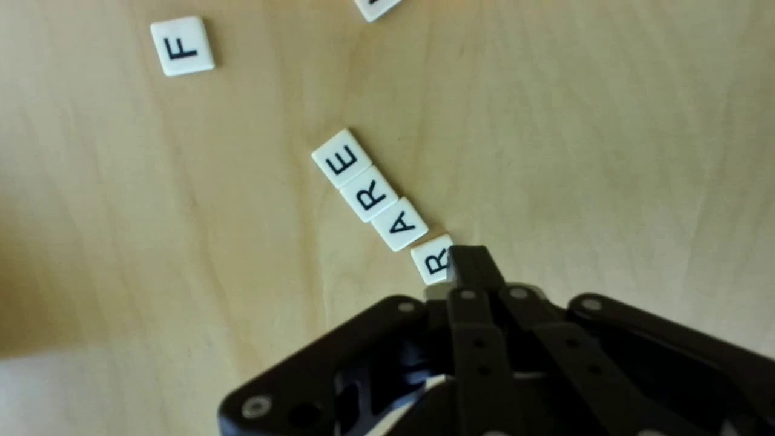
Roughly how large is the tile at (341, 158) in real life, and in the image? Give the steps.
Actual size ≈ 1.8 cm
Opposite edges: (324, 172), (360, 145)
Size in the image = √((360 - 324)² + (172 - 145)²) = 45 px
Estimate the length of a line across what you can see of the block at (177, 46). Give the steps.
Actual size ≈ 2.0 cm
Opposite edges: (157, 52), (207, 39)
Size in the image = √((207 - 157)² + (52 - 39)²) = 52 px
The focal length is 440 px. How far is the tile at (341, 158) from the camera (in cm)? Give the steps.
Depth = focal length × actual size / size in the image = 440 × 1.8 / 45 = 17.6 cm
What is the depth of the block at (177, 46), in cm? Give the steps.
Depth = focal length × actual size / size in the image = 440 × 2.0 / 52 = 16.9 cm
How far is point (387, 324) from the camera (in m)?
0.11
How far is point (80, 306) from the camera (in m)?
0.21
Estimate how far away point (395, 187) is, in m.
0.19
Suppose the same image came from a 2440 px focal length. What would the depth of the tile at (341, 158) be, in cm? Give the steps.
Depth = focal length × actual size / size in the image = 2440 × 1.8 / 45 = 97.6 cm
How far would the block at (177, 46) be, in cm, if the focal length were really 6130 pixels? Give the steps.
Depth = focal length × actual size / size in the image = 6130 × 2.0 / 52 = 235.8 cm
